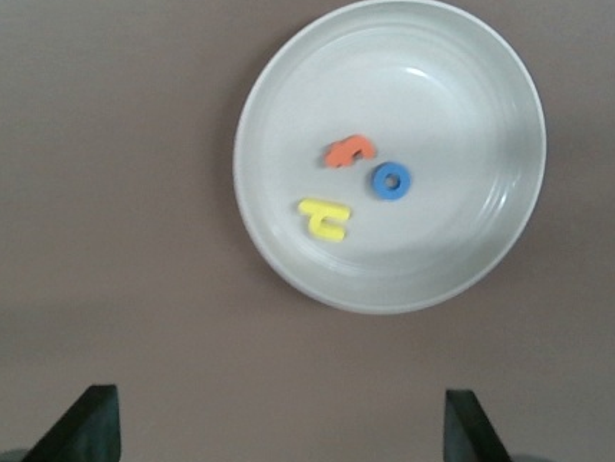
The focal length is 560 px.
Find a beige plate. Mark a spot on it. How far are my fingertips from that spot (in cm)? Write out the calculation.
Where the fingertips would meet: pixel (286, 401), depth ≈ 16.4 cm
Beige plate: pixel (469, 89), depth ≈ 35.8 cm
Forward = object depth - fingertip depth = 35.8 - 16.4 = 19.4 cm
Right of the fingertips ≈ 10.5 cm
Down from the fingertips ≈ -13.0 cm
Distance = √(forward² + right² + down²) = √(19.4² + 10.5² + (-13.0)²) = 25.6 cm
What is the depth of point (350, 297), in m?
0.374
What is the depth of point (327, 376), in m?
0.404
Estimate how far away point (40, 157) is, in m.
0.342
